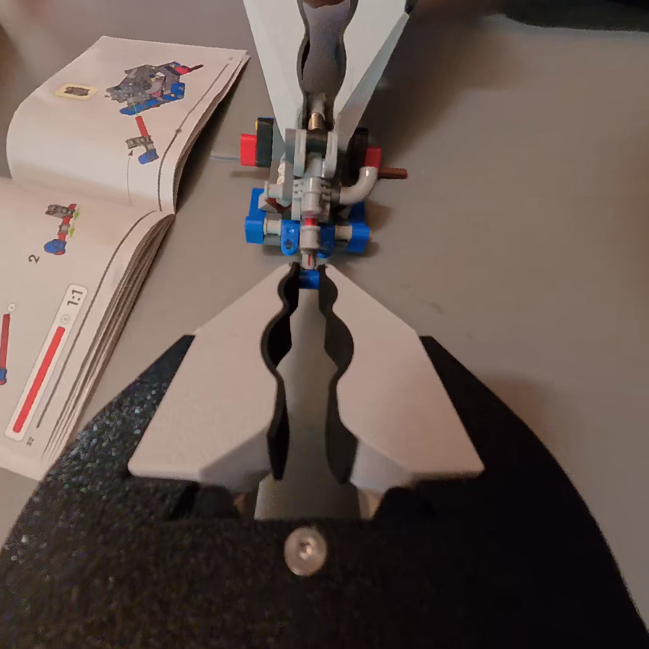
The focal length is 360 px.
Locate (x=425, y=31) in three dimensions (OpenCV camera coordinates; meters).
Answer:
(0.066, -0.194, 0.227)

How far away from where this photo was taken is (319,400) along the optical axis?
0.156m

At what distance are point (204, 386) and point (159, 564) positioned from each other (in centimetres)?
3.7

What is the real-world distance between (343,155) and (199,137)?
10.8 cm

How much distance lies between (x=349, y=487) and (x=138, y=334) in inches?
4.62

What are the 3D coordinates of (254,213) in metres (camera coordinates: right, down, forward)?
(-0.033, -0.052, 0.162)

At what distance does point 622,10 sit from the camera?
227 mm

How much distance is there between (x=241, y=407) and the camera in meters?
0.077

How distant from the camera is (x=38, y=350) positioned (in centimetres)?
15.6

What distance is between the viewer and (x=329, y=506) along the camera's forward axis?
14.3cm

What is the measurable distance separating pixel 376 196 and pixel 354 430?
0.148 m

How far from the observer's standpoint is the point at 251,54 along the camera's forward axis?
0.740ft

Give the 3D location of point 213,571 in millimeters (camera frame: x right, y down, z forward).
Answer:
(-15, 33, 49)

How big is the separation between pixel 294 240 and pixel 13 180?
0.561ft

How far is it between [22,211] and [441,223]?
21.2 centimetres

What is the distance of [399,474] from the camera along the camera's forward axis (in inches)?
2.63

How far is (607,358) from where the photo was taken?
159 mm

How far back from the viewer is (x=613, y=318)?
16.5cm
